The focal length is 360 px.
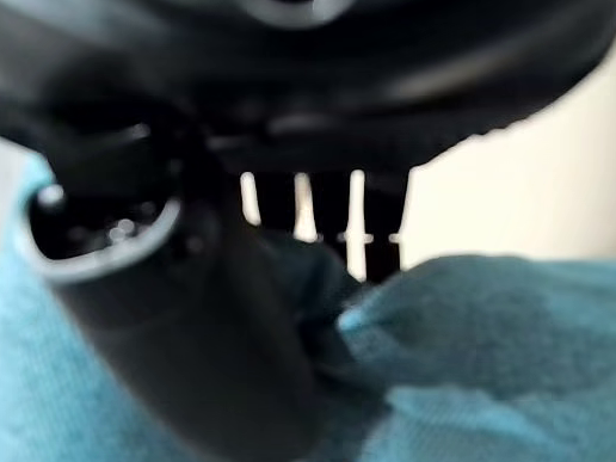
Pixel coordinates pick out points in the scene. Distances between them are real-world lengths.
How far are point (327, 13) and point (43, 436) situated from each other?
0.340 ft

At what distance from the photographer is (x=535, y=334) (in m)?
0.091

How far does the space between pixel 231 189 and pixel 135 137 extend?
0.056 feet

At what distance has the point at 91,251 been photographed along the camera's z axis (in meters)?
0.055

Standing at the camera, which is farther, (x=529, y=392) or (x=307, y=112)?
(x=529, y=392)

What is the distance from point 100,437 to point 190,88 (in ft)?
0.259

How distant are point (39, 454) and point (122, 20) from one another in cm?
9.4

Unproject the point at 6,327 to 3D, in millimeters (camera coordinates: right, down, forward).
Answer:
(-68, 22, 84)

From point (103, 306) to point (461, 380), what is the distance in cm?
8.1

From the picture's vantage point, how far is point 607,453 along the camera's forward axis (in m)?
0.079

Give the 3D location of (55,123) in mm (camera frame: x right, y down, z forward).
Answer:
(-38, -16, 56)

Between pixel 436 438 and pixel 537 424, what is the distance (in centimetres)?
2.5

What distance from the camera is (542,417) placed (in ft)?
0.274

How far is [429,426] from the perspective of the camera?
0.085 m

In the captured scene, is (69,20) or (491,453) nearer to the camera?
(69,20)

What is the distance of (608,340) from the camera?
0.089m

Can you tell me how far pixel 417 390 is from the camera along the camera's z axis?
8.8 cm

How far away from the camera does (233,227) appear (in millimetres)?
63

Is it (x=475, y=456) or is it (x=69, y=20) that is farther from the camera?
(x=475, y=456)

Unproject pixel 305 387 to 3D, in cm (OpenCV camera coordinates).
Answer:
(-0.1, 3.4, 7.6)

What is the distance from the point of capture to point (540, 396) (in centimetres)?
8.6
